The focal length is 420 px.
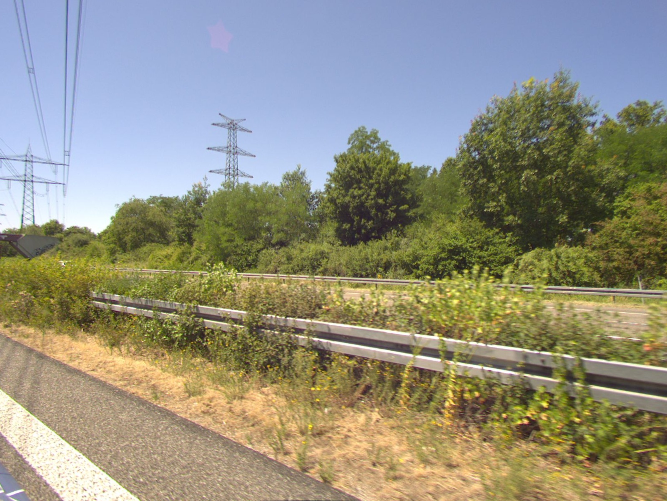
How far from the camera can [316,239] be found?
37.7 m

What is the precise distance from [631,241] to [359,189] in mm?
18357

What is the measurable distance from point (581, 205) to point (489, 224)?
697 cm

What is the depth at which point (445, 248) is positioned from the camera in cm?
2684

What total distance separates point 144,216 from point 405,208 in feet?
160

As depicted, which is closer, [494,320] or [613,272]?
[494,320]

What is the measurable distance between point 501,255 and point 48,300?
22.3m

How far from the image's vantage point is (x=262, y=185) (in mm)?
45509

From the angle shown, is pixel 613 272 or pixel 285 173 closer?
pixel 613 272

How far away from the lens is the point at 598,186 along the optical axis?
2402 cm

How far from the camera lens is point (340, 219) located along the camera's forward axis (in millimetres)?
34224

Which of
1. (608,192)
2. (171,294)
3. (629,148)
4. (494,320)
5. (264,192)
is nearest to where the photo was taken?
(494,320)

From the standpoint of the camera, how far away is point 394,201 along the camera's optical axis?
106 feet

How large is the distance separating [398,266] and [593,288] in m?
11.4

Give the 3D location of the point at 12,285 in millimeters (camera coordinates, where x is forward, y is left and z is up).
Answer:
(10664, 8576, -908)

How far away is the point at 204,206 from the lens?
4277 centimetres

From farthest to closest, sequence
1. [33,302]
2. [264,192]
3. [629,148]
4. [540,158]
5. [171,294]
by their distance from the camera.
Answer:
1. [264,192]
2. [629,148]
3. [540,158]
4. [33,302]
5. [171,294]

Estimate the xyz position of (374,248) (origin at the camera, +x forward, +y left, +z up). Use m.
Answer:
(31.19, -3.01, 0.18)

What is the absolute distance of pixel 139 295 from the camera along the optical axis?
22.4 feet

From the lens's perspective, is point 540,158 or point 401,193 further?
point 401,193

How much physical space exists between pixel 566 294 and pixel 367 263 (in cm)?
1344

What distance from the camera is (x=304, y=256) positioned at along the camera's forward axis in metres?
33.2

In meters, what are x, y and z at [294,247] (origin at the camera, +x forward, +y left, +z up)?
(36.81, 3.53, 0.25)
